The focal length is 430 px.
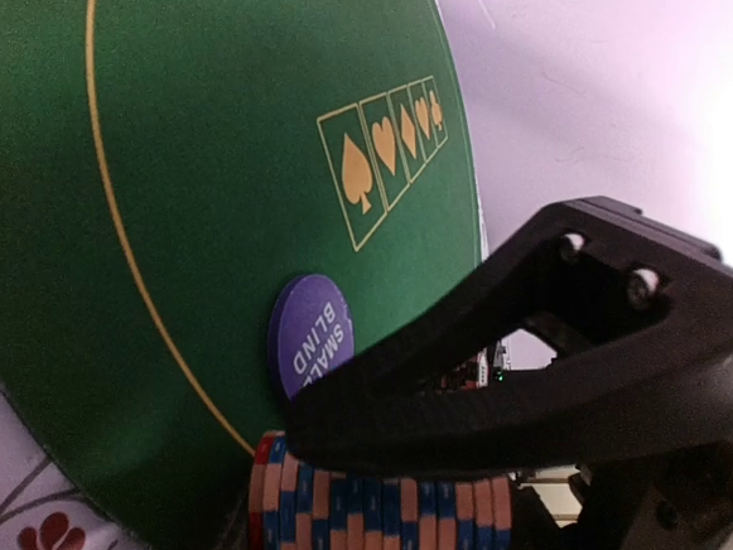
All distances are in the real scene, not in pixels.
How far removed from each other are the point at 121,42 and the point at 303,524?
0.347 ft

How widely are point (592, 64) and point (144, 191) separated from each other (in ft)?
1.78

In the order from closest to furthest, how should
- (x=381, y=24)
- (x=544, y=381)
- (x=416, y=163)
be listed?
(x=544, y=381) → (x=381, y=24) → (x=416, y=163)

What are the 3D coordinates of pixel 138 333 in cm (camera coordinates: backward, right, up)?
(-7.9, -4.6, -1.2)

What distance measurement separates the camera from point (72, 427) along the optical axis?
0.06m

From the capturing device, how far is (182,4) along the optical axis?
0.09 metres

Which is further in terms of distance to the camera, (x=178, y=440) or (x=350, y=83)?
(x=350, y=83)

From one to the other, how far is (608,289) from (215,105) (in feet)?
0.34

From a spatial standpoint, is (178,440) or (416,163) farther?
(416,163)

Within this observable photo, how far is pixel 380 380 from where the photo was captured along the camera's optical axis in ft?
0.23

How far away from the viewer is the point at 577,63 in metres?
0.45

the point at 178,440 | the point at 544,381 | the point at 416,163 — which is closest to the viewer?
the point at 544,381

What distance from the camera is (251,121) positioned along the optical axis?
117 mm

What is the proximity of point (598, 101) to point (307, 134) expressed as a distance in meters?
0.47

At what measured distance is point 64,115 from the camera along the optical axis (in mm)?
64

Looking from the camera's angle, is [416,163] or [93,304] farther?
[416,163]

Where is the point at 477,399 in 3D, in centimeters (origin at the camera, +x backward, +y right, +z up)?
(-5.9, 1.6, -1.8)

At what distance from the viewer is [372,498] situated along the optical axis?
72mm

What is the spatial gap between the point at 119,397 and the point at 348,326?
0.09 metres

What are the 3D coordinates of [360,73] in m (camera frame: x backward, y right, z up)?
(-0.190, -0.003, 0.096)

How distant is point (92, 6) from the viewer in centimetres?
6.6

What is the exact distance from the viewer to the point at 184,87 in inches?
3.64

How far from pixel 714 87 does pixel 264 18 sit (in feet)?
1.84
